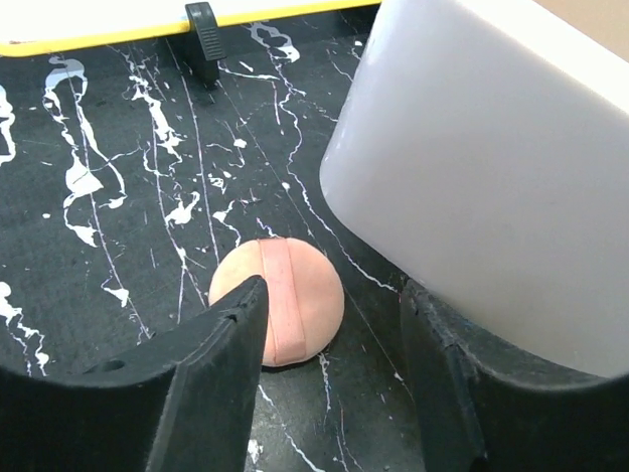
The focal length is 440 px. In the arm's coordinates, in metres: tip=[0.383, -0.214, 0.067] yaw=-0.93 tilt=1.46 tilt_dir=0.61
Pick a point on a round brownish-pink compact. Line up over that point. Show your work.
Round brownish-pink compact: pixel (296, 270)
Going straight down, the gripper lands at: (333, 286)
Gap right in the image ≈ -0.006 m
Gap up in the image ≈ 0.027 m
Image right, in the arm's axes = (cos(yaw), sin(yaw)) = (cos(-0.93), sin(-0.93)) = (0.598, -0.802)
Image up, in the arm's axes = (-sin(yaw), cos(yaw)) = (0.802, 0.598)
Move = gap right × image right + gap up × image up = -0.006 × (0.598, -0.802) + 0.027 × (0.802, 0.598) = (0.018, 0.021) m
Target = tip + move = (0.383, -0.214) + (0.018, 0.021) = (0.401, -0.193) m
Distance to move = √(0.018² + 0.021²) = 0.028 m
Lined up before moving (within 0.02 m)? 0.028 ≥ 0.02, so no
